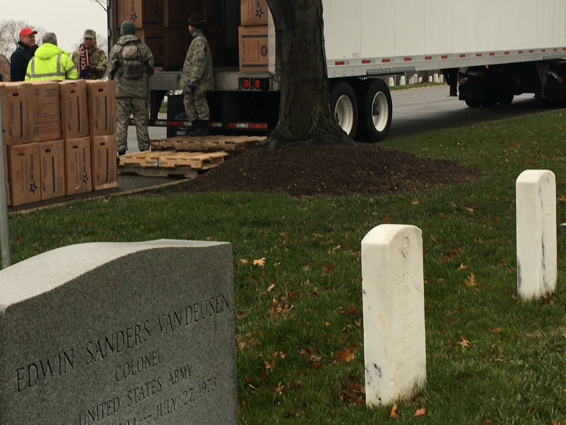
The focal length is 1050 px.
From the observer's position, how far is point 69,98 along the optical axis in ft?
38.8

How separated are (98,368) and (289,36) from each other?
1040 cm

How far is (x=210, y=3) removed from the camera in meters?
16.8

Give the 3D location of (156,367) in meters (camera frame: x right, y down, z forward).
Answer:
(-0.39, 0.47, 3.22)

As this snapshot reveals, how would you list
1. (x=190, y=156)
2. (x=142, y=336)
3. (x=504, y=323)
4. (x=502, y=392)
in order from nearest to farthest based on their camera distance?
(x=142, y=336)
(x=502, y=392)
(x=504, y=323)
(x=190, y=156)

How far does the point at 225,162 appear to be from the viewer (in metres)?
12.8

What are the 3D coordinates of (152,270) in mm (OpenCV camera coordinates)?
(-393, 175, 3166)

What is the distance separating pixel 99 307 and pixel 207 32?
14.2m

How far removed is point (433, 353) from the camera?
566 centimetres

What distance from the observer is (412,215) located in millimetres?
9544

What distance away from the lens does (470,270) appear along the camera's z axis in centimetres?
738

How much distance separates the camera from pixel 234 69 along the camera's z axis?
50.4 ft

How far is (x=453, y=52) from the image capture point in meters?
19.8

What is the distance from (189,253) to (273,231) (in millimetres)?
5630

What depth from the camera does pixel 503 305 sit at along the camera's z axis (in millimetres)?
6556

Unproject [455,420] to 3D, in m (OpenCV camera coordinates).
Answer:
(0.75, 0.91, 4.71)

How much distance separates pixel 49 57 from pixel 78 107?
7.52 ft

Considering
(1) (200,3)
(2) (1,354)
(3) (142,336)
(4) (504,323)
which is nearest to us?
(2) (1,354)

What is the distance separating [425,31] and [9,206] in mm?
9645

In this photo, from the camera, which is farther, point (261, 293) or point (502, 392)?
point (261, 293)

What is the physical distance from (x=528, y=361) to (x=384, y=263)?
120 centimetres

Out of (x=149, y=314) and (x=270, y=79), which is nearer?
(x=149, y=314)

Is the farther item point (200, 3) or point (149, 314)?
point (200, 3)
